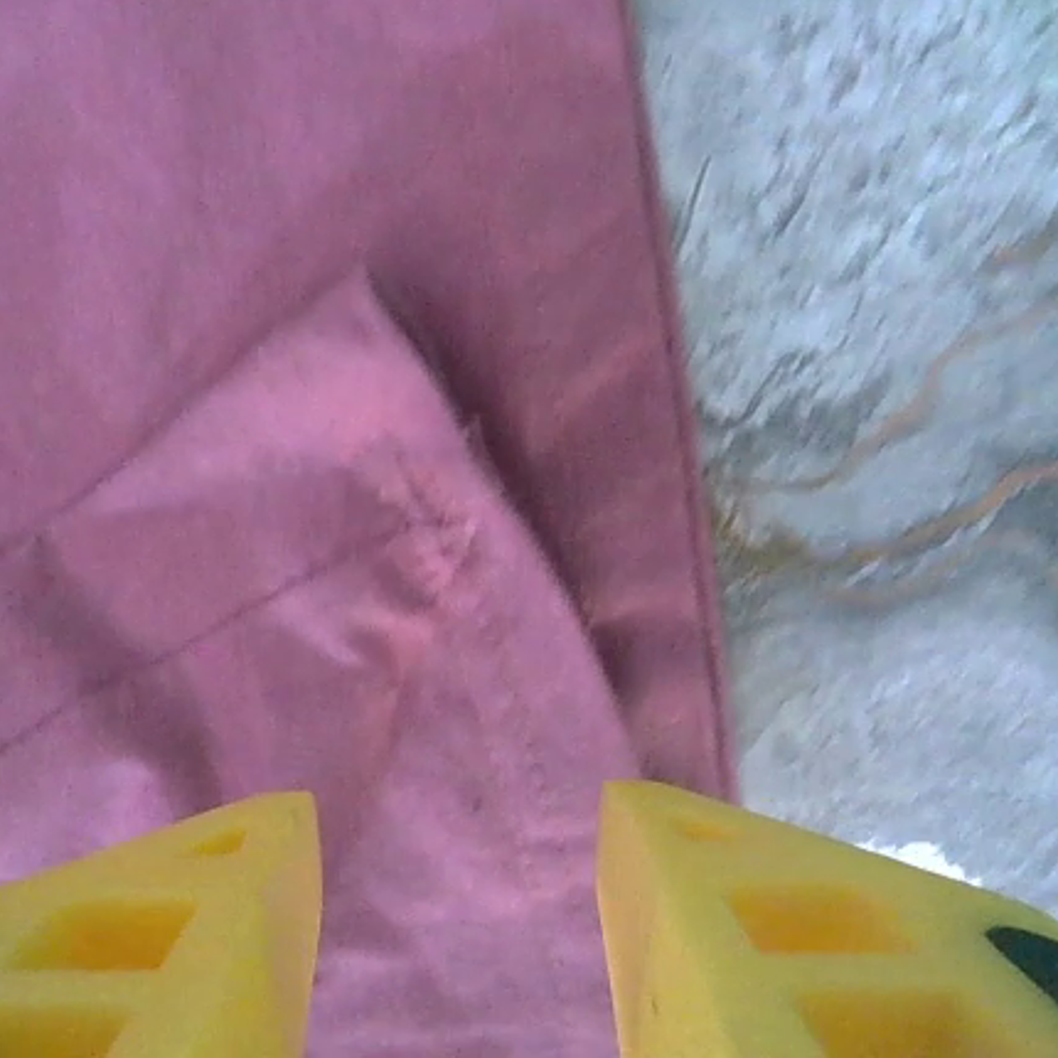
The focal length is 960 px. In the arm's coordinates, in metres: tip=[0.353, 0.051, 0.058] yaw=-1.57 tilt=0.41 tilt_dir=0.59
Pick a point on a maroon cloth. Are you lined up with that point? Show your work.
Maroon cloth: at (82, 522)
Going straight down, the gripper lands at: (525, 694)
Gap right in the image ≈ -0.066 m
Gap up in the image ≈ 0.023 m
Image right, in the arm's axes = (cos(yaw), sin(yaw)) = (cos(-1.57), sin(-1.57)) = (0.001, -1.000)
Image up, in the arm's axes = (-sin(yaw), cos(yaw)) = (1.000, 0.001)
Move = gap right × image right + gap up × image up = -0.066 × (0.001, -1.000) + 0.023 × (1.000, 0.001) = (0.023, 0.066) m
New position = tip + move = (0.353, 0.051) + (0.023, 0.066) = (0.376, 0.117) m
Distance to move = √(0.023² + 0.066²) = 0.070 m
Lined up (within 0.02 m)? 0.070 ≥ 0.02, so no
